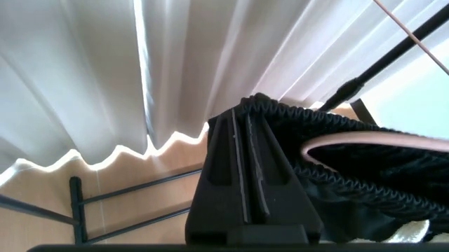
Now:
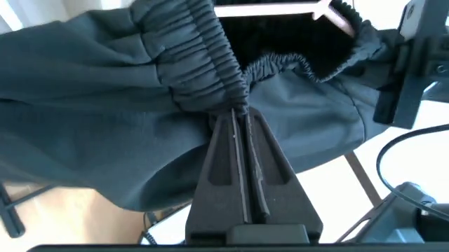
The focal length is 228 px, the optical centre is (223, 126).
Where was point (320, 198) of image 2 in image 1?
out of view
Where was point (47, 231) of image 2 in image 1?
out of view
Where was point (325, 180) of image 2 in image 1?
out of view
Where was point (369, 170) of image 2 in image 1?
out of view
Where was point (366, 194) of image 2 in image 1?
out of view
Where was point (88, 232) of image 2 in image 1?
out of view
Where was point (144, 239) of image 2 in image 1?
out of view
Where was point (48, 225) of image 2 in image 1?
out of view
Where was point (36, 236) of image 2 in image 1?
out of view
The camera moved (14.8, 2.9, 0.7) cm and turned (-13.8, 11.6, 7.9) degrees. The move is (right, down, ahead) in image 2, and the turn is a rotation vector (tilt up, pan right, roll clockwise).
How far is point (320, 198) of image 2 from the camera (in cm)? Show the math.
Same point in image 1: out of view, so can't triangulate
Depth by eye ≈ 144.4 cm
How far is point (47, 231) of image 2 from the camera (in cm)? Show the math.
Same point in image 1: out of view, so can't triangulate
Depth by eye ≈ 91.9 cm
